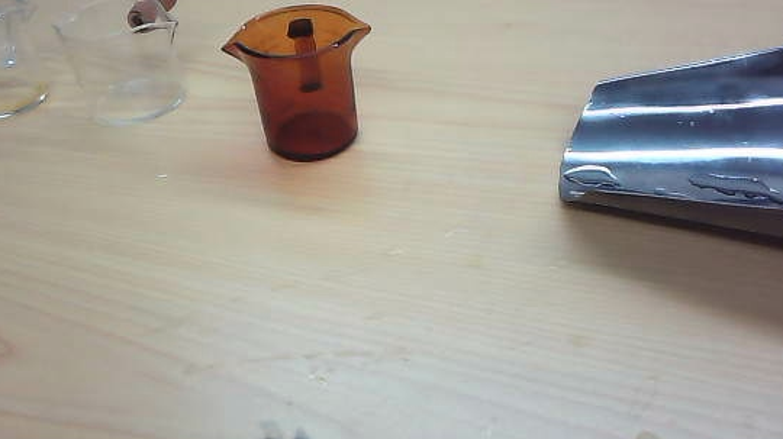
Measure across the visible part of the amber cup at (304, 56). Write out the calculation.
True size ≈ 7.9 cm
Opposite edges: (281, 7), (347, 147)
Apparent size = √((347 - 281)² + (147 - 7)²) = 155 px
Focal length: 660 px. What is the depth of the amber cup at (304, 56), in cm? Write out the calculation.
Distance = focal length · true size / apparent size = 660 · 7.9 / 155 = 33.6 cm
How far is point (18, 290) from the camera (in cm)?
28.4
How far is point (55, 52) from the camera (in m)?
0.475
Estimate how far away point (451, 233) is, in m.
0.282
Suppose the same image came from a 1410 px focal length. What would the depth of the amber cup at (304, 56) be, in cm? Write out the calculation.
Distance = focal length · true size / apparent size = 1410 · 7.9 / 155 = 71.9 cm
